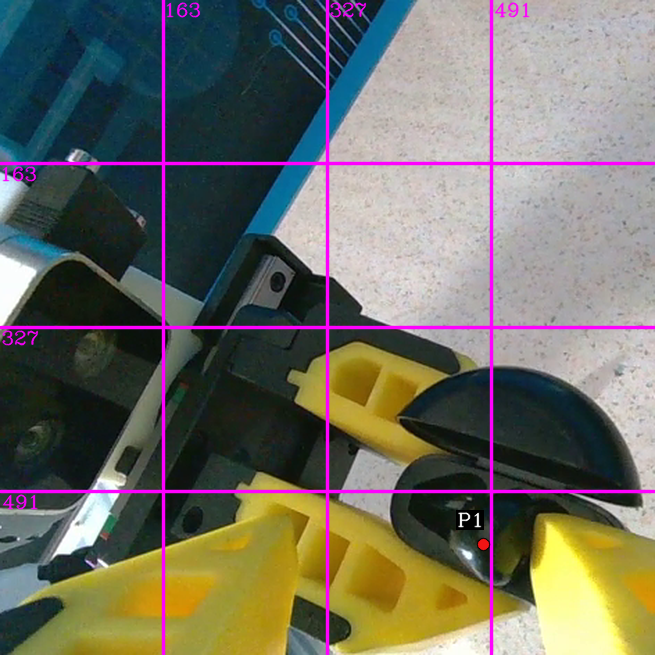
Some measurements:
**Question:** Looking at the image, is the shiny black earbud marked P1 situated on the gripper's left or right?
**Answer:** Right!

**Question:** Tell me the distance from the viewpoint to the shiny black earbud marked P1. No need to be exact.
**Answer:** Roughly 9 cm.

